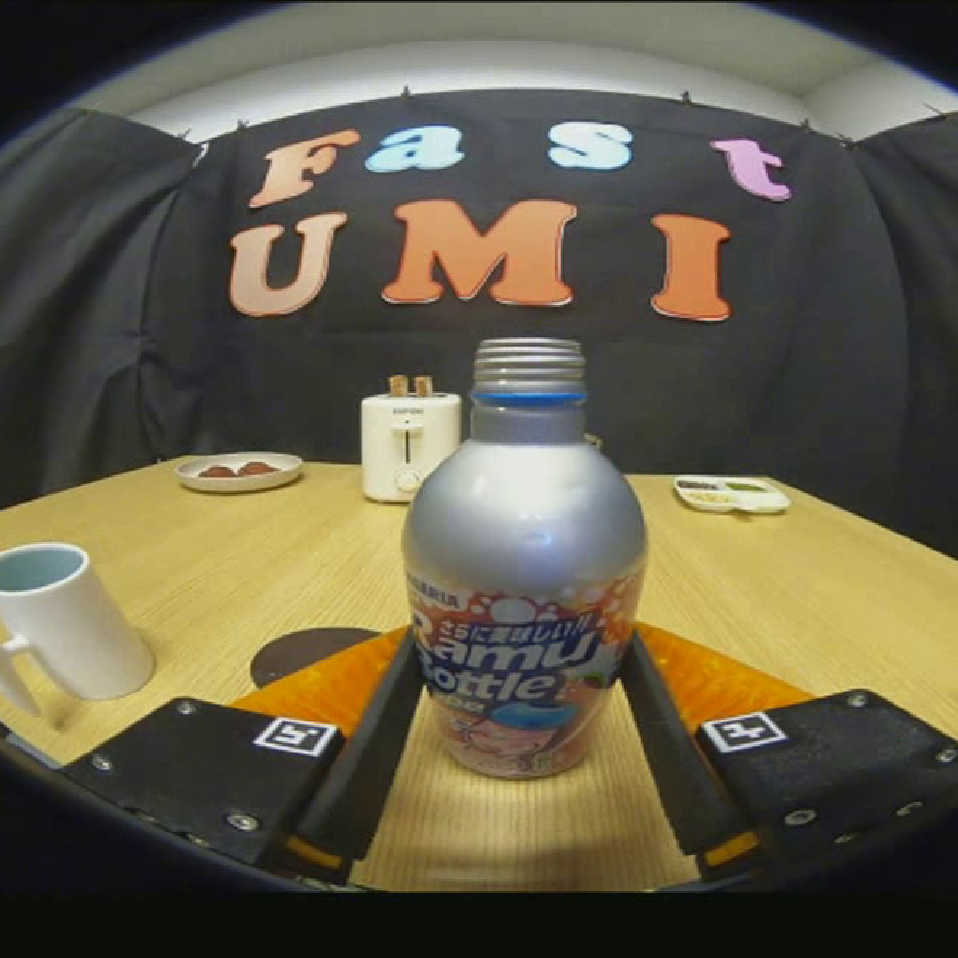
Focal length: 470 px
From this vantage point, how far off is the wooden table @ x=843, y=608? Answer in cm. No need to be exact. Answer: 29 centimetres
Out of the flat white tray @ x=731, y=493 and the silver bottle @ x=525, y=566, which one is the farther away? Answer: the flat white tray
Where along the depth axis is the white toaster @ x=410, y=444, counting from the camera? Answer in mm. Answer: 623 millimetres
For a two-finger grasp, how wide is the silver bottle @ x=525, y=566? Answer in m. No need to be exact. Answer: 0.06 metres
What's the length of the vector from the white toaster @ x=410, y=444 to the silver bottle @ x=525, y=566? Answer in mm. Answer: 539 millimetres
